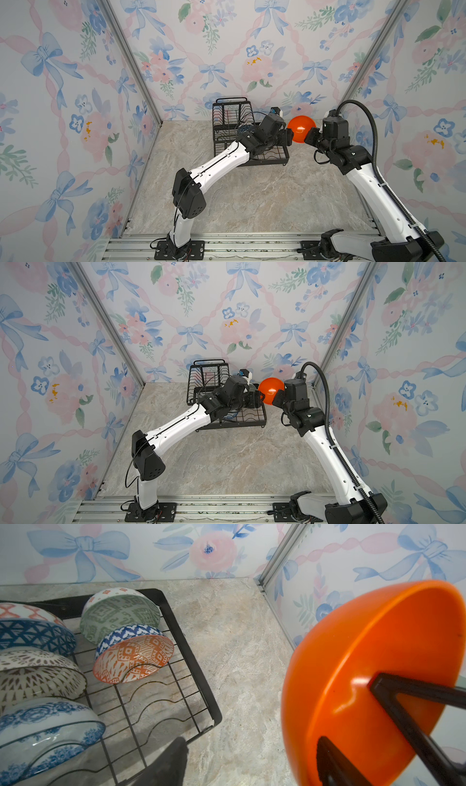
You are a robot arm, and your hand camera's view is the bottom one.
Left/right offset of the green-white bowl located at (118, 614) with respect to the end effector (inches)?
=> Left: 10.0 in
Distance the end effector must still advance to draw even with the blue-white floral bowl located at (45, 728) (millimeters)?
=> About 68 mm
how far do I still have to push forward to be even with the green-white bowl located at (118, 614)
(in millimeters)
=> About 278 mm
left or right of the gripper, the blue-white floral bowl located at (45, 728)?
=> Left
